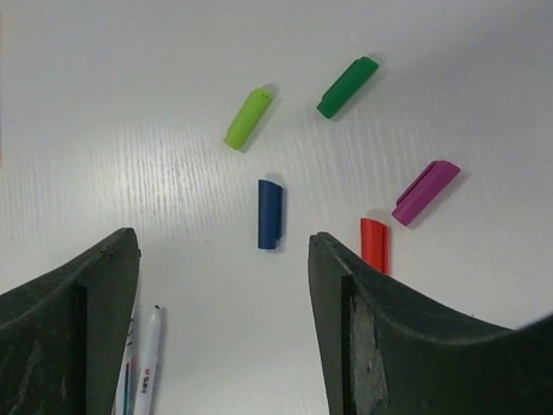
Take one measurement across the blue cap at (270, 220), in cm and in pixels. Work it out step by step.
Actual size ≈ 4.0 cm
Opposite edges: (270, 182), (270, 248)
Size in the image = 248 − 182 = 66 px
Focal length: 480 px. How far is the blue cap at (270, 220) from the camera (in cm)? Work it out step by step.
Distance from the camera = focal length × actual size / size in the image = 480 × 4.0 / 66 = 29.1 cm
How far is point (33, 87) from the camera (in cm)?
38.0
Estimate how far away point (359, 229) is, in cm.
27.1
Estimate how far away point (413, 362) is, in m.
0.067
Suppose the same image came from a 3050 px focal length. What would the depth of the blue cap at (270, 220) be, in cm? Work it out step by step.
Distance from the camera = focal length × actual size / size in the image = 3050 × 4.0 / 66 = 184.8 cm
